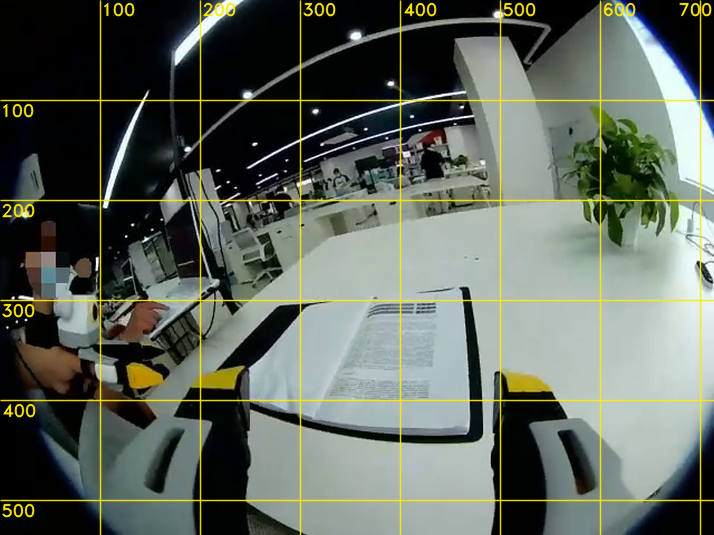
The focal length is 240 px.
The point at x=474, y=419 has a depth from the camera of 198 mm.
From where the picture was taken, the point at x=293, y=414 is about 265 mm away.
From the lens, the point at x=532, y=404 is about 89 mm away.
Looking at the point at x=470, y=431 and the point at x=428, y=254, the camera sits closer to the point at x=470, y=431.
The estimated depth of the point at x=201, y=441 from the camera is 63 mm.
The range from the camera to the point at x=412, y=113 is 5216 mm.
